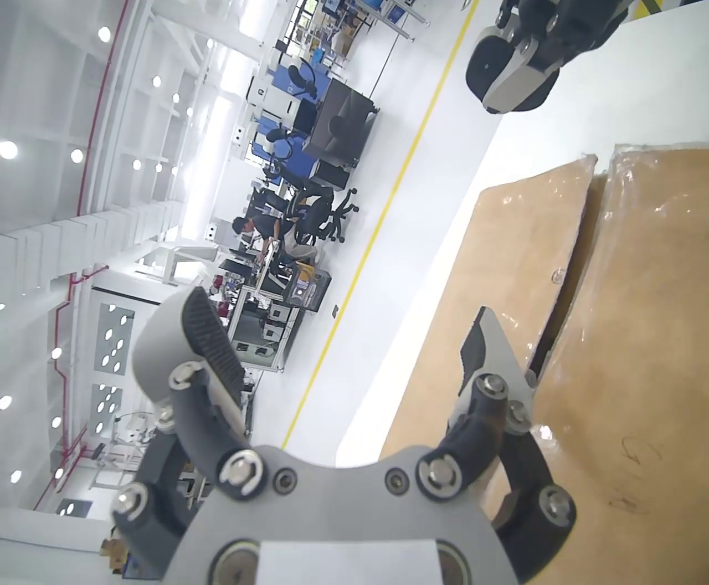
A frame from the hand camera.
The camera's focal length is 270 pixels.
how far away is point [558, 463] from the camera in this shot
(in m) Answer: about 0.139 metres
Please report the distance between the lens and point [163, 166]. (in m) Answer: about 5.834 metres
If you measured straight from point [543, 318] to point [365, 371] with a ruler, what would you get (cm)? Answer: about 171.9 centimetres
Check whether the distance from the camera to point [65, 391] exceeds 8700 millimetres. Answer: no
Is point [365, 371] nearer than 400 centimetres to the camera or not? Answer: yes
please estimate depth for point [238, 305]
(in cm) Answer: about 339.3 centimetres
